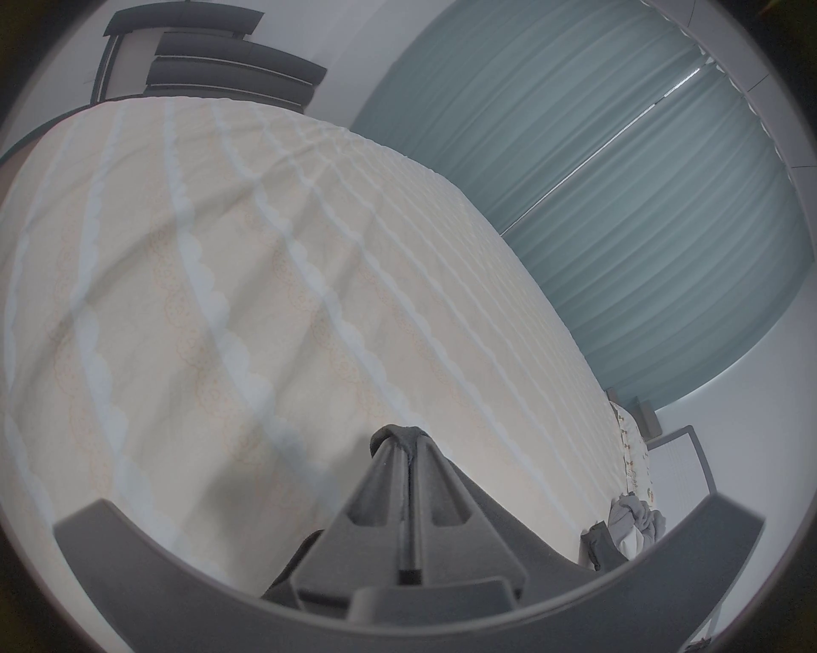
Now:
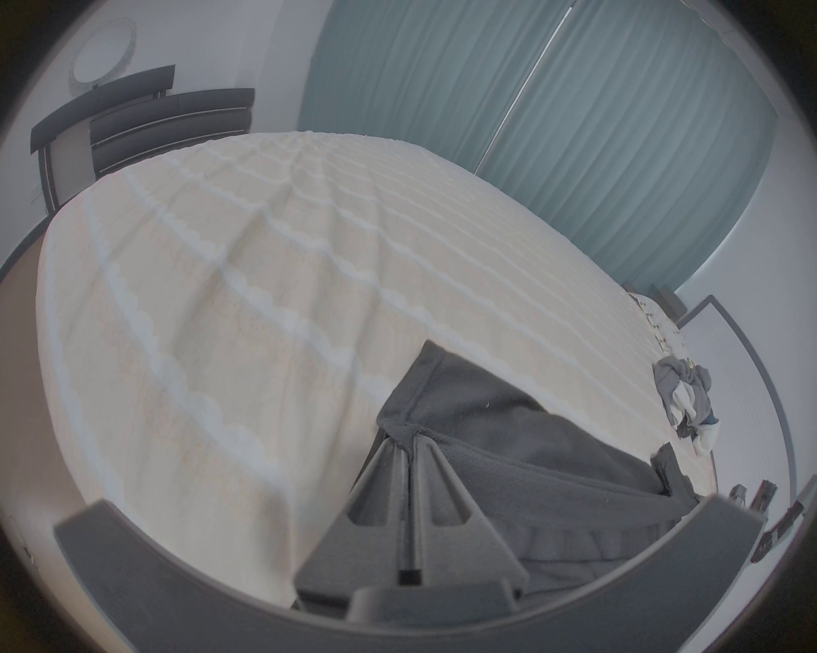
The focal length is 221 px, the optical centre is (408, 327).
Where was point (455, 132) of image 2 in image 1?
[498, 187]
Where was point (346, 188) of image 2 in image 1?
[330, 210]
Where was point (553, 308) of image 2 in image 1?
[534, 448]
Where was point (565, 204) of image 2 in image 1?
[579, 294]
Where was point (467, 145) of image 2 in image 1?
[505, 203]
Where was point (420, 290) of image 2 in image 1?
[340, 428]
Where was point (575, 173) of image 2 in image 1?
[600, 266]
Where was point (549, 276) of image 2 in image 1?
[543, 393]
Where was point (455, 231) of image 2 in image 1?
[449, 314]
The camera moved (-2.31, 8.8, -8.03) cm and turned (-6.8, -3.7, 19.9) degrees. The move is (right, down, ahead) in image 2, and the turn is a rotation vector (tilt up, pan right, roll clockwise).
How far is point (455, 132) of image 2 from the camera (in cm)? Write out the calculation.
Same point in image 1: (498, 187)
Lens distortion: too large to triangulate
Depth by eye ≈ 116.1 cm
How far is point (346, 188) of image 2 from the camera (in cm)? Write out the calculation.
Same point in image 1: (330, 210)
Lens distortion: too large to triangulate
Depth by eye ≈ 29.5 cm
